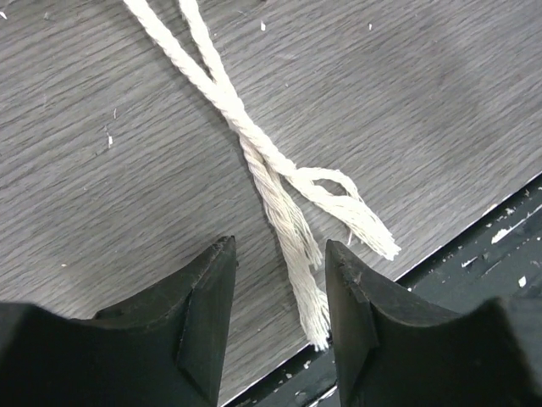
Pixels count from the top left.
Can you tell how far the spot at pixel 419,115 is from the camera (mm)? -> ~169 mm
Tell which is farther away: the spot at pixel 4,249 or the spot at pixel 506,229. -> the spot at pixel 506,229
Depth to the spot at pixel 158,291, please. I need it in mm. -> ~94 mm
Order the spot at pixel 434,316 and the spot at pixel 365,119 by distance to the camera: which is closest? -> the spot at pixel 434,316
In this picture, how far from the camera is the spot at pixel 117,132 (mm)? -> ~143 mm
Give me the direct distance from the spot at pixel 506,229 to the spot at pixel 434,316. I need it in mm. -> ~141 mm
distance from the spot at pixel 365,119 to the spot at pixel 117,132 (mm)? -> ~104 mm
